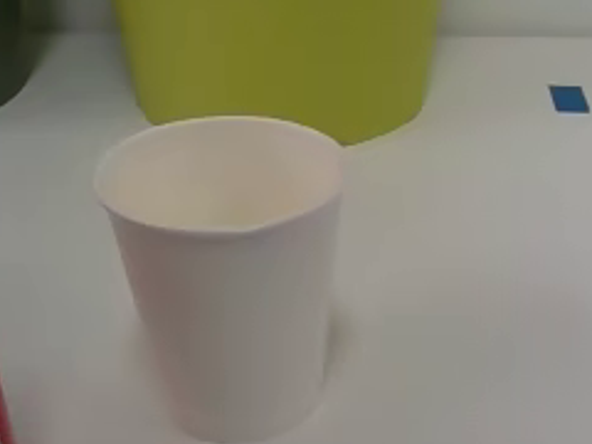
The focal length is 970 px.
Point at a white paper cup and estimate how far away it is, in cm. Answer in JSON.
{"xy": [230, 260], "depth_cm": 25.2}
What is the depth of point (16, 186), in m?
0.436
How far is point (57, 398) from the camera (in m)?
0.315
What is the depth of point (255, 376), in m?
0.284
